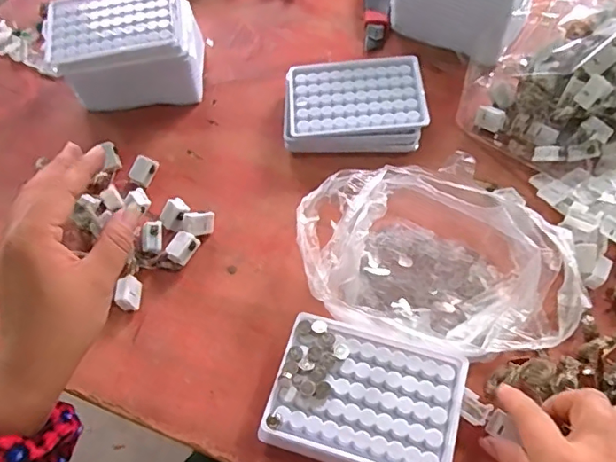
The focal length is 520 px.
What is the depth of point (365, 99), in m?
0.51
